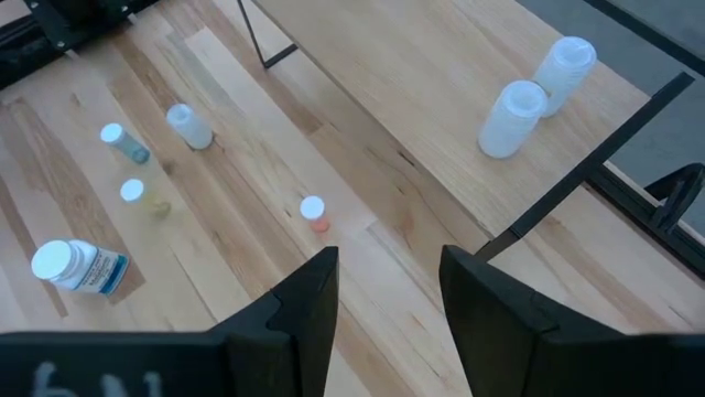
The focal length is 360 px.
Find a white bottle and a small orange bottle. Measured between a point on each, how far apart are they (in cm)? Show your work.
White bottle: pixel (84, 268), depth ≈ 36.9 cm
Small orange bottle: pixel (312, 208), depth ≈ 38.3 cm
Difference across the image ≈ 24.4 cm
Depth difference = 38.3 − 36.9 = 1.4 cm
Distance = √(difference across the image² + depth difference²) = √(24.4² + 1.4²) = 24.4 cm
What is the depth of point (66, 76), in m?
0.55
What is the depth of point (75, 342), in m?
0.04
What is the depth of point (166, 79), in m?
0.53
